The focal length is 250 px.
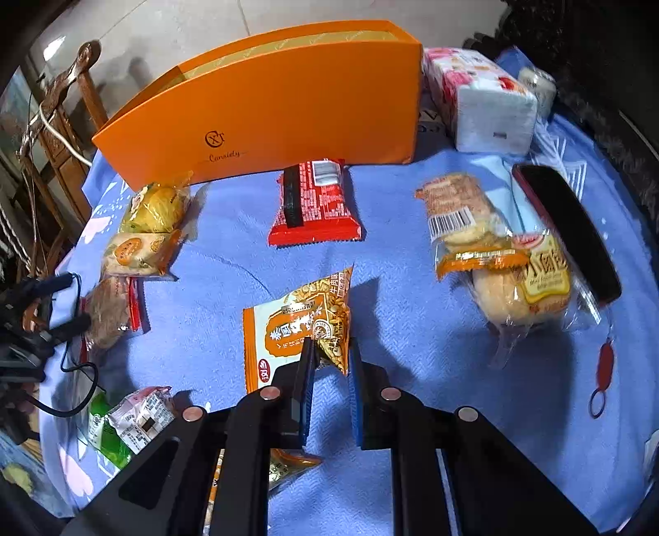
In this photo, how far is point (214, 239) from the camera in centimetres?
20.0

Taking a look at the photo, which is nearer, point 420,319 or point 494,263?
point 494,263

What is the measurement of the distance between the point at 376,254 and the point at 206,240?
5.63 inches

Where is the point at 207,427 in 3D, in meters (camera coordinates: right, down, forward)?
(-0.039, 0.046, 0.063)

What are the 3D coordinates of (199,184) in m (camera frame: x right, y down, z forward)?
(-0.146, -0.107, 0.241)

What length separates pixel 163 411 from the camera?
0.12 metres

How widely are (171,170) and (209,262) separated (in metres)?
0.13

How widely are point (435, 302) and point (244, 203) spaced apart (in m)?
0.18

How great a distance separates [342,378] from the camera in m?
0.14

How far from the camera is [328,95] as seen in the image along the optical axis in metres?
0.15

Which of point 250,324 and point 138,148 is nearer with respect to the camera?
point 250,324

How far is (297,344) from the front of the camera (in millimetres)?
122

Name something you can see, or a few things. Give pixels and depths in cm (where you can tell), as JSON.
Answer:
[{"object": "black phone", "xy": [573, 227]}, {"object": "orange peanut packet", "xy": [297, 330], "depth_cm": 12.5}, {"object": "open orange box", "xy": [264, 111], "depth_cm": 16.3}, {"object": "tissue pack", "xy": [478, 99], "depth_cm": 15.2}, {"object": "wooden chair", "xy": [62, 124]}, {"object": "red snack packet", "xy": [315, 202], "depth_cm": 17.1}]

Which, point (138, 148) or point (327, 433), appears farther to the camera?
point (138, 148)

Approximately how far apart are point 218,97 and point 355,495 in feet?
0.94

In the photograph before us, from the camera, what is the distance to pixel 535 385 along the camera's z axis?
0.11m

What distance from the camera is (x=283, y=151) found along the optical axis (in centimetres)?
20.2

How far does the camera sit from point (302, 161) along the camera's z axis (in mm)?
214
